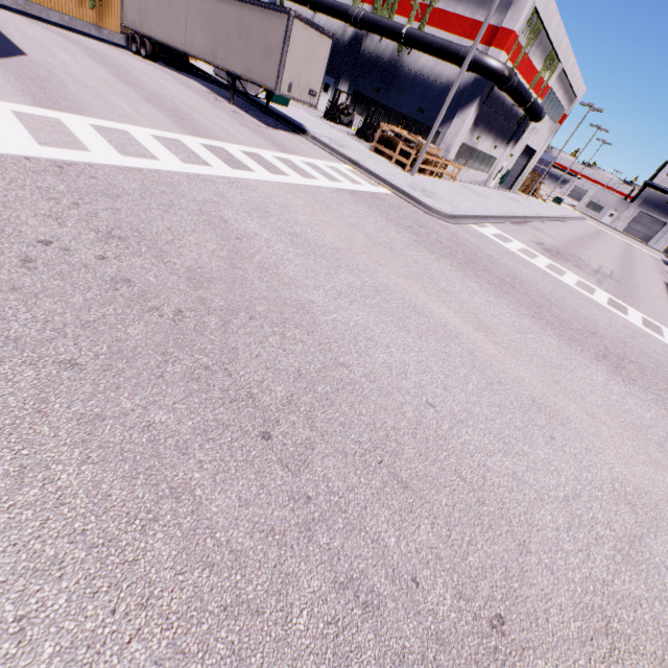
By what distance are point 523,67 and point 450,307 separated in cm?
2667

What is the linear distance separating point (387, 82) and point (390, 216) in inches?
812

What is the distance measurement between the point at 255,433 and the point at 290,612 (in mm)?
1476

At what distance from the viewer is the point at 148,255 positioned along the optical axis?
4.98m

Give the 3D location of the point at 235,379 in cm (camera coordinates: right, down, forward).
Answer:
(-113, 52, 381)

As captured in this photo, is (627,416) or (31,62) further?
(31,62)

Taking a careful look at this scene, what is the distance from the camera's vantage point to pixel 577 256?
21.0 meters

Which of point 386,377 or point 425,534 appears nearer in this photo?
point 425,534

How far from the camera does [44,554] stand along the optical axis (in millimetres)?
2166

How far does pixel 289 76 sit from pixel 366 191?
21.3ft

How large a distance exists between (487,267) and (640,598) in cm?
945

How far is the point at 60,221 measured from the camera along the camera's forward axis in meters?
4.81

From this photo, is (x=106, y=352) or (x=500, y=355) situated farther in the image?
(x=500, y=355)

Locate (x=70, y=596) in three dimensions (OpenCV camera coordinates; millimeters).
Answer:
(-1632, 1626, 2068)

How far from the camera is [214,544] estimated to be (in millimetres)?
2547

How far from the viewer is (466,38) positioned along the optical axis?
21.7 metres

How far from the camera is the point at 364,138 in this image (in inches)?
966

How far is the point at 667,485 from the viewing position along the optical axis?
5363mm

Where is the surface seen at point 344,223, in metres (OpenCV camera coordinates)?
(0.31, -3.08, 9.34)

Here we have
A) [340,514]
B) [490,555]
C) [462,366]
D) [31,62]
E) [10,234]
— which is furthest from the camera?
[31,62]

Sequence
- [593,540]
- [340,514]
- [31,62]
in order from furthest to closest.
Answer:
[31,62]
[593,540]
[340,514]

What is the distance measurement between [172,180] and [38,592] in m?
7.46

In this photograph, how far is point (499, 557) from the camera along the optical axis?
3.33 metres
